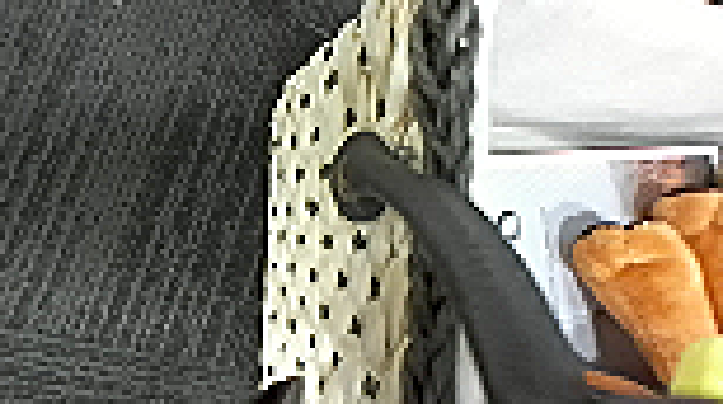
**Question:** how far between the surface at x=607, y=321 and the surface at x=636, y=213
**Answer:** Estimated: 6.6 centimeters.

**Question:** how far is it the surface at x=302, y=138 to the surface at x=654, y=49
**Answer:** 15.7 centimeters

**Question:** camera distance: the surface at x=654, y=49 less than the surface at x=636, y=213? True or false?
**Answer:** True.

